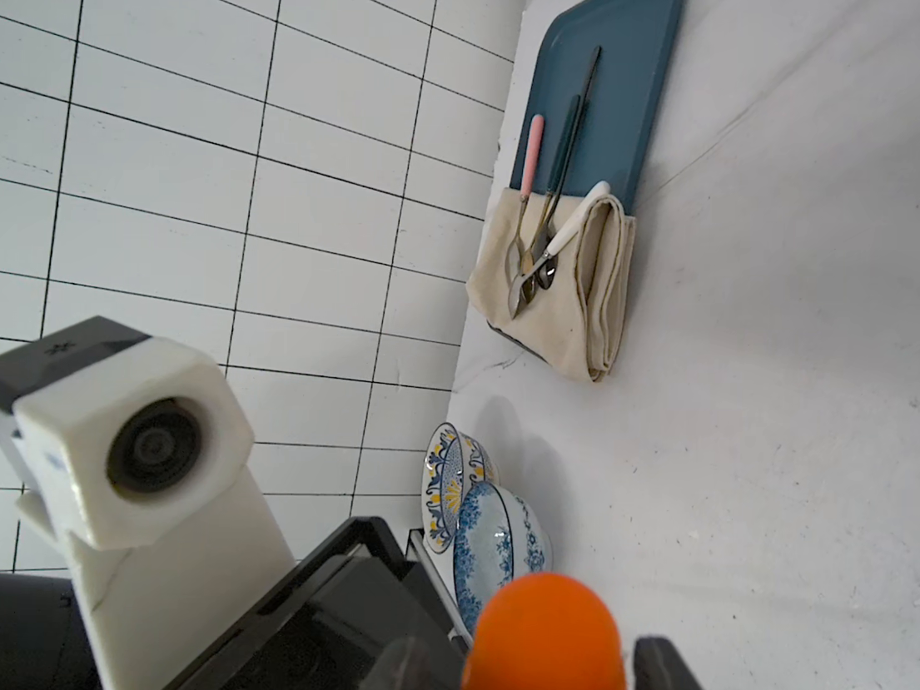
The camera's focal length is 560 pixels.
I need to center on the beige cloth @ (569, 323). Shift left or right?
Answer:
Right
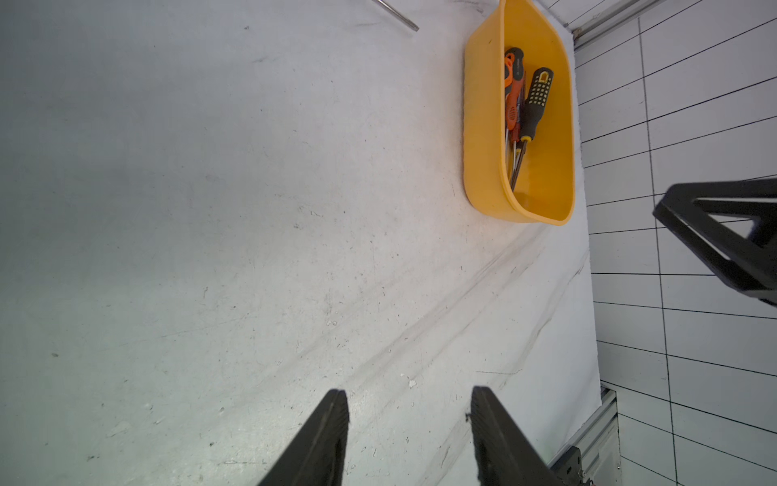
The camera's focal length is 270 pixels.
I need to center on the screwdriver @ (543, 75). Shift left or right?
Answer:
Right
